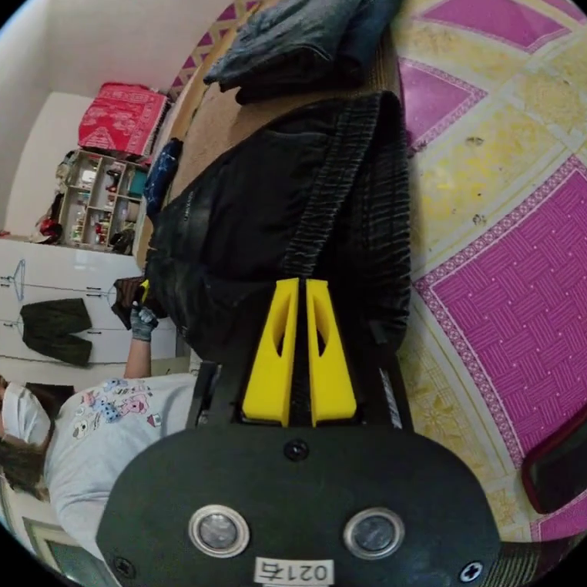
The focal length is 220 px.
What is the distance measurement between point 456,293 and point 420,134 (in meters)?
0.158

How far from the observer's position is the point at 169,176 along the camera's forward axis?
83.3 centimetres

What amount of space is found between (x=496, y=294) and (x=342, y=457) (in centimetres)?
16.5

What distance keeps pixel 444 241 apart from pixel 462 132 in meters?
0.109

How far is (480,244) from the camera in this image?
0.422ft

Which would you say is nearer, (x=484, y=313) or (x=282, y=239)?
(x=484, y=313)

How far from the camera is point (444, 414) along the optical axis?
0.142m

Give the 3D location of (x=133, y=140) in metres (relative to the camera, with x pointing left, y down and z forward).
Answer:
(2.146, -1.961, 1.966)

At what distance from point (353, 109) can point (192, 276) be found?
1.334 feet

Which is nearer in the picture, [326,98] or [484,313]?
[484,313]

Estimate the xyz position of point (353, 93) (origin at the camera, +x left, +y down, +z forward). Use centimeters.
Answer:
(-7.4, -25.3, 19.7)

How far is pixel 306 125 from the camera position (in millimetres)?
239

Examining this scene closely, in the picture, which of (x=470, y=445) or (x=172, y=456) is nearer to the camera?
(x=172, y=456)

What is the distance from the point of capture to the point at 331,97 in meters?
0.221

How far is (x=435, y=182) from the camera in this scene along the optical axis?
0.152 meters

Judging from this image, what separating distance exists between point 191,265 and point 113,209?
124.77 inches

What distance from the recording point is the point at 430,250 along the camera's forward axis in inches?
6.30

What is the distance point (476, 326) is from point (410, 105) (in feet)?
0.756

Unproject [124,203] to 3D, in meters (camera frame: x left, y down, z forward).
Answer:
(2.504, -1.269, 2.469)

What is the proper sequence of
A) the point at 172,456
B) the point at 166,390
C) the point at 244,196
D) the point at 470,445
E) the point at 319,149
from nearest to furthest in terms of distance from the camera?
the point at 172,456, the point at 470,445, the point at 319,149, the point at 244,196, the point at 166,390

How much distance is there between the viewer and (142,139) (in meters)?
2.032

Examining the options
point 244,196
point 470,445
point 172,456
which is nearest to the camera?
point 172,456

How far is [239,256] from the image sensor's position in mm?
332
